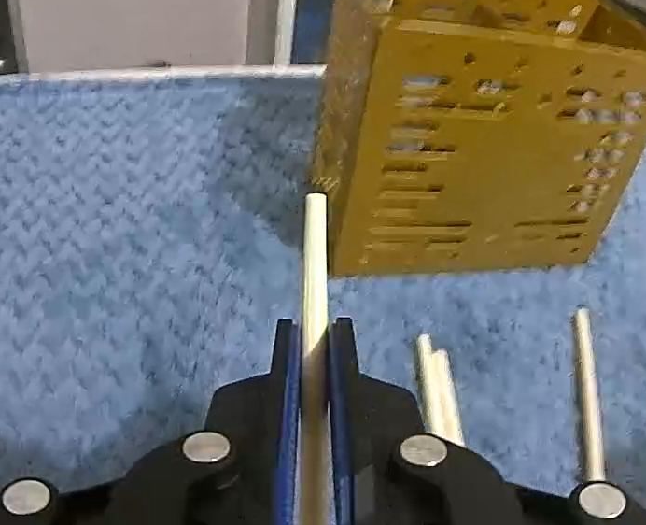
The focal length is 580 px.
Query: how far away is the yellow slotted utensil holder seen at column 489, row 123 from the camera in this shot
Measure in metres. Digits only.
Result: 0.224
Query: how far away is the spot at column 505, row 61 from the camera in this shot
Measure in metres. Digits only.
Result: 0.202
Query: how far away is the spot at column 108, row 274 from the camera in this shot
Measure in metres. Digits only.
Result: 0.256
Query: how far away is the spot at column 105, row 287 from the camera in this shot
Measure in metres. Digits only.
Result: 0.251
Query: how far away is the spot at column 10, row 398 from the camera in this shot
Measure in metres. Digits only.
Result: 0.204
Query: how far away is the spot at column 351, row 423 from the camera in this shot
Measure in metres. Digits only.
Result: 0.086
